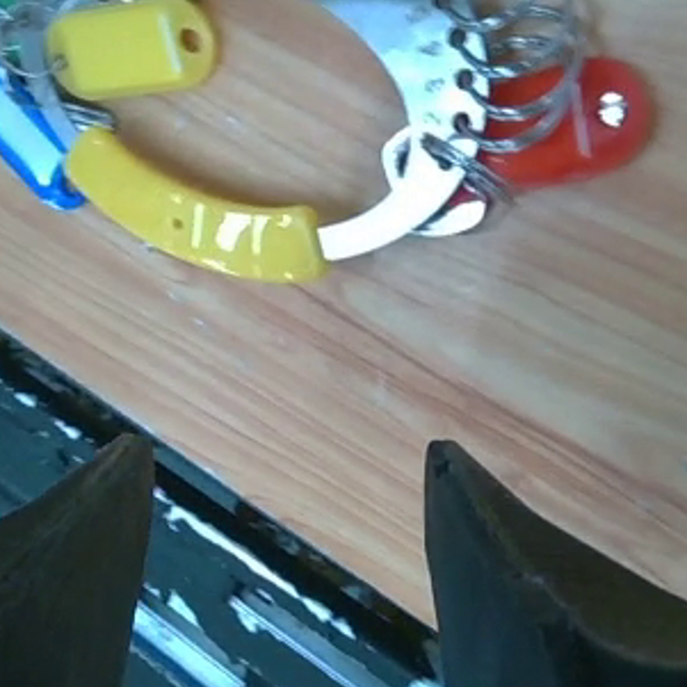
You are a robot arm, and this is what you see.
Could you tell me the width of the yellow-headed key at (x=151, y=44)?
2 centimetres

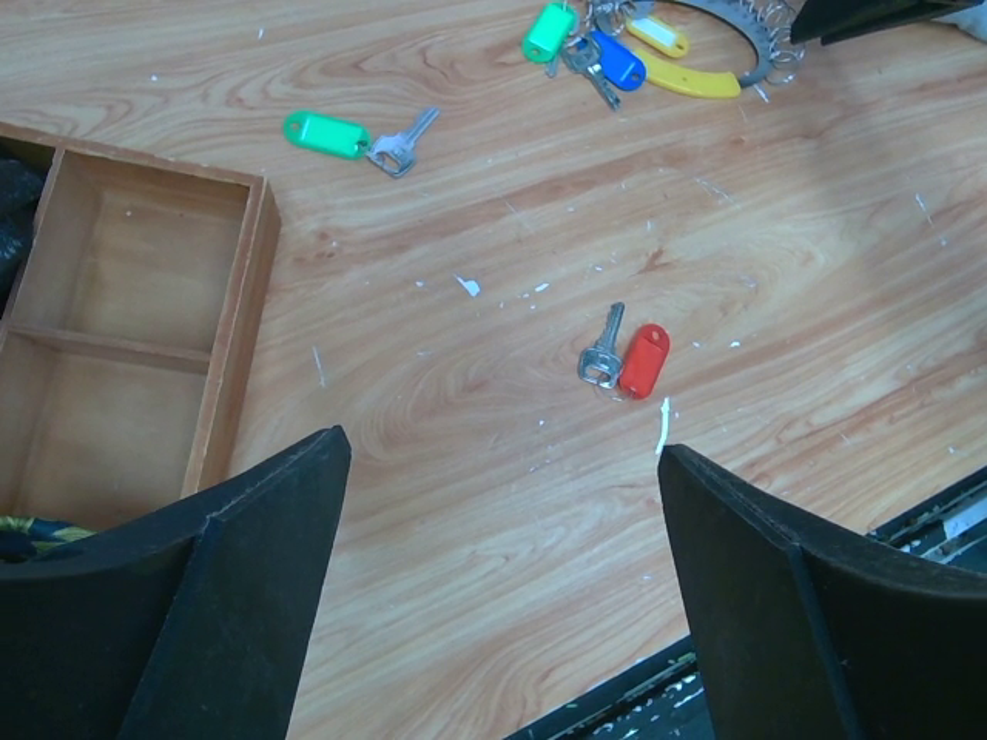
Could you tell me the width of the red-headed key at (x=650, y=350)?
2 centimetres

